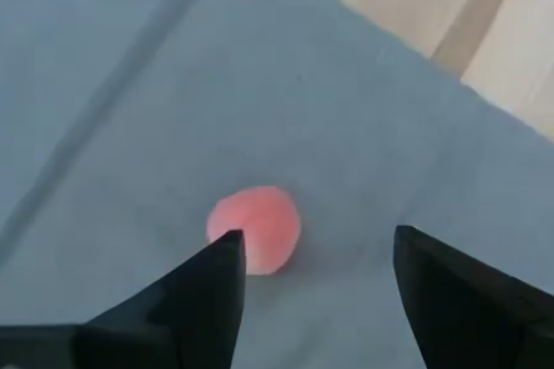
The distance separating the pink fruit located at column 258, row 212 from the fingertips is 5 centimetres.
